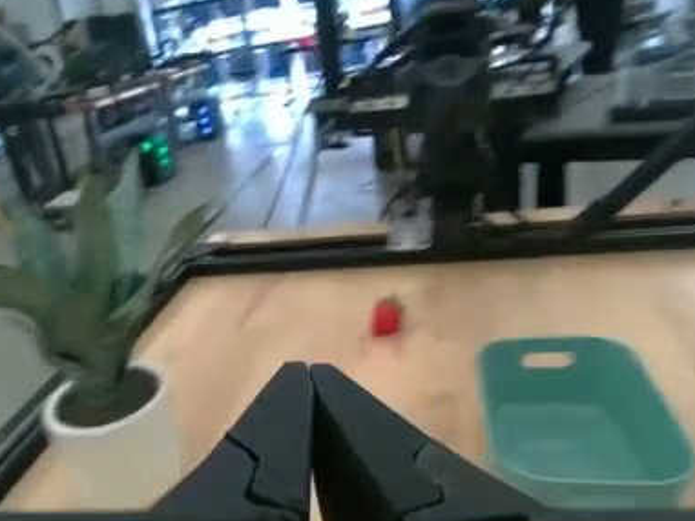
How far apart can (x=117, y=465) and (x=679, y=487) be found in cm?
33.8

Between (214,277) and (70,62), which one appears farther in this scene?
(70,62)

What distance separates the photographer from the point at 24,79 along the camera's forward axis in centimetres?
388.9

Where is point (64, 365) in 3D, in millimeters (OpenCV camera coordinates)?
(-194, 72, 380)

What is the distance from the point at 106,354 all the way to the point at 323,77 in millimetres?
991

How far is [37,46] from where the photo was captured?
12.878 ft

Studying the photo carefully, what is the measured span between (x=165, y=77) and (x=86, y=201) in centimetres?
517.2

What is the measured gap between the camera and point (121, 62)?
15.458ft

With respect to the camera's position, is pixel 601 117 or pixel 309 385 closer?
pixel 309 385

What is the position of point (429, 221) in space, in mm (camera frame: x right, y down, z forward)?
(108, -52, 835)

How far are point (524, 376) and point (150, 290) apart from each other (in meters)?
0.288

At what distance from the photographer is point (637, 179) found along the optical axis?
28.35 inches

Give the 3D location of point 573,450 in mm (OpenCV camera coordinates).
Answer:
(155, 133, 429)

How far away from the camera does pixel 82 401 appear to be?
40.9 cm

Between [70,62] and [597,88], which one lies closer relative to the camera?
[597,88]

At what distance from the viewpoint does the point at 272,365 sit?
1.894 feet

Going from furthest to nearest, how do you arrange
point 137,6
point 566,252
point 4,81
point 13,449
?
point 137,6 > point 4,81 > point 566,252 > point 13,449

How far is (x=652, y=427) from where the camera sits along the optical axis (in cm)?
39.0

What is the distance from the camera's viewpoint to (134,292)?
1.359 ft

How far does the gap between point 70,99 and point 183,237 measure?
427.2 cm

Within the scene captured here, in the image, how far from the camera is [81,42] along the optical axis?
4.313 meters

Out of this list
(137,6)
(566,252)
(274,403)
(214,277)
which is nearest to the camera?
(274,403)

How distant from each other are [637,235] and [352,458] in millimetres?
745
